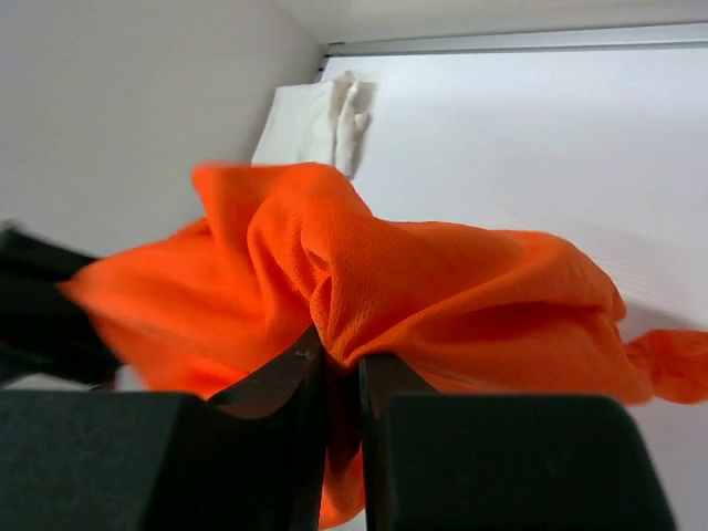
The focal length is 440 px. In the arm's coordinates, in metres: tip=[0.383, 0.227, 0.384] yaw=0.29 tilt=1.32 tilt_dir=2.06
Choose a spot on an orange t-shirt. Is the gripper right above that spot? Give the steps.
Orange t-shirt: pixel (443, 277)
Going straight down, the gripper lands at: (589, 393)
Gap right in the image ≈ 0.039 m, after correcting for the viewing angle (in raw pixels, the point is left of the landing spot)
Gap up in the image ≈ 0.005 m
Image right, in the arm's axes = (cos(yaw), sin(yaw)) = (cos(0.29), sin(0.29)) = (0.958, 0.286)
Image up, in the arm's axes = (-sin(yaw), cos(yaw)) = (-0.286, 0.958)
Move = gap right · image right + gap up · image up = 0.039 · (0.958, 0.286) + 0.005 · (-0.286, 0.958) = (0.036, 0.016) m
Goal = tip + move = (0.383, 0.227) + (0.036, 0.016) = (0.419, 0.243) m
Distance to move = √(0.036² + 0.016²) = 0.039 m
Lined up (within 0.02 m)? 0.039 ≥ 0.02, so no
